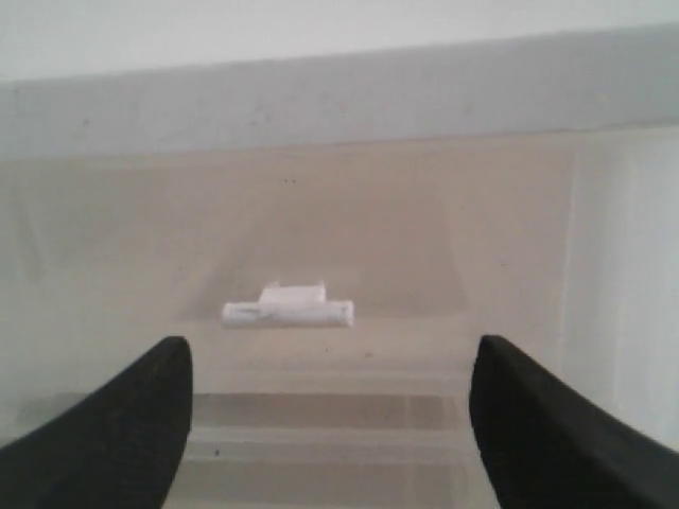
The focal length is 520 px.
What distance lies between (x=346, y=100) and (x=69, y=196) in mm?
72

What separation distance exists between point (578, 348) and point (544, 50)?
0.07 m

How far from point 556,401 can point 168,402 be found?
72 mm

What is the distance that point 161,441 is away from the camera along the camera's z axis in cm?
10.1

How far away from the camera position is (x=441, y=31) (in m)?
0.33

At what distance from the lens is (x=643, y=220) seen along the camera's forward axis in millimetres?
113

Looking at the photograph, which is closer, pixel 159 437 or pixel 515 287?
pixel 159 437

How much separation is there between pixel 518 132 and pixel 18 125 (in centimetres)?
10.4

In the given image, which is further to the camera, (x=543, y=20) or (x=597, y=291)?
(x=543, y=20)

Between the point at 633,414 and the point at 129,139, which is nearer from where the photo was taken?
the point at 129,139

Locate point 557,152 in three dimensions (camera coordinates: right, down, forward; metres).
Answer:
(0.044, -0.016, 0.106)

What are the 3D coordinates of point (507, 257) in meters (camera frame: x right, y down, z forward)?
(0.040, 0.006, 0.124)

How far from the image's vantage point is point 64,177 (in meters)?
0.12

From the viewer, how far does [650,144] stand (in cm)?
10.3

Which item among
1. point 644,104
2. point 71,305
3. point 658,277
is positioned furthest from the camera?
point 71,305

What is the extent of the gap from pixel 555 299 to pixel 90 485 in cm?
10.4

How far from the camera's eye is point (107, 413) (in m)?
0.08

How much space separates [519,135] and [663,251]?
0.159 feet

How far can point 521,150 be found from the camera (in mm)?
106

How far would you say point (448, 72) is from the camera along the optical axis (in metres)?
0.10

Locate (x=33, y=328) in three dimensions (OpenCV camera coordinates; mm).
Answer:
(-84, 26, 146)

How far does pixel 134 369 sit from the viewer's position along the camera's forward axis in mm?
98

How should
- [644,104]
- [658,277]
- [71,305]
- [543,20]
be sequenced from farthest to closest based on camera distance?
[543,20] → [71,305] → [658,277] → [644,104]
